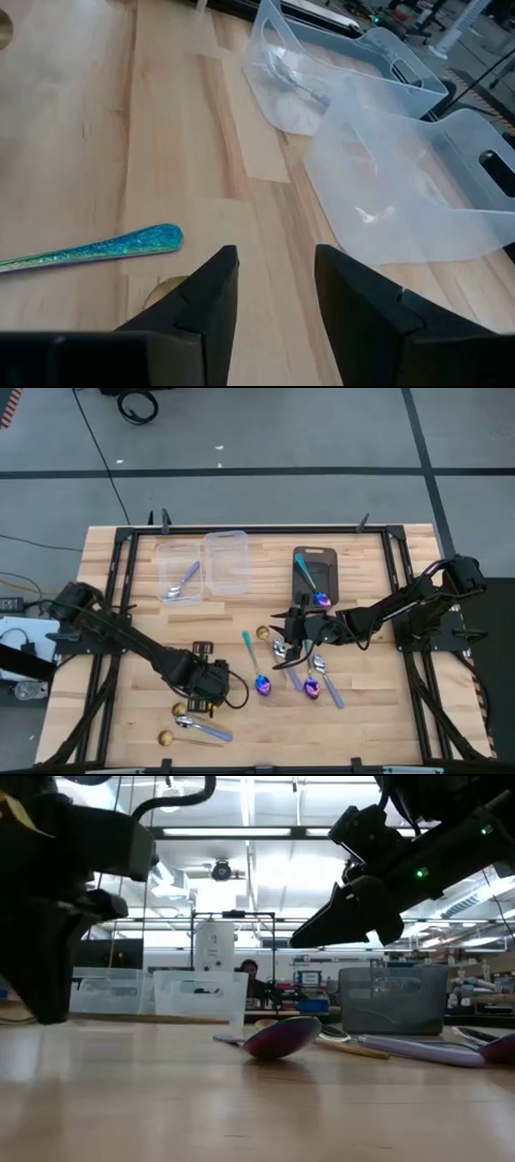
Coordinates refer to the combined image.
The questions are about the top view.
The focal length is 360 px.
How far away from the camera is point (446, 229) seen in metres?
0.260

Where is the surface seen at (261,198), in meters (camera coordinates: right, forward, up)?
(0.003, 0.283, -0.004)

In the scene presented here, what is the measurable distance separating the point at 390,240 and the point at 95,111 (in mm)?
243

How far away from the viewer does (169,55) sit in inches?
14.30

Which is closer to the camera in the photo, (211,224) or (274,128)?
(211,224)

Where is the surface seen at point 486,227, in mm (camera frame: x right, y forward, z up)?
(175, 274, -26)

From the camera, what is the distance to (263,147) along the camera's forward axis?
326mm

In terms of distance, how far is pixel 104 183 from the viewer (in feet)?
0.756

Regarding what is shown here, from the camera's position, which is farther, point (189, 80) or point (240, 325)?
point (189, 80)

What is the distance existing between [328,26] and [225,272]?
23.21 inches

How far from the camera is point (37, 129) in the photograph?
0.236m

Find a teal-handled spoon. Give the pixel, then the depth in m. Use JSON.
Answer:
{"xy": [64, 255], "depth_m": 0.185}

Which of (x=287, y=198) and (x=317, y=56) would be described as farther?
(x=317, y=56)

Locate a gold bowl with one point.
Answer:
(166, 285)

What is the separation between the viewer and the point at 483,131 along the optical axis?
0.365 m

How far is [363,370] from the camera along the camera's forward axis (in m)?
0.075

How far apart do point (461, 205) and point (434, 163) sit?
0.180 feet

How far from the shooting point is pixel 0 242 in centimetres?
18.0

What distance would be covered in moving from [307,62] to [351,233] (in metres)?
0.154
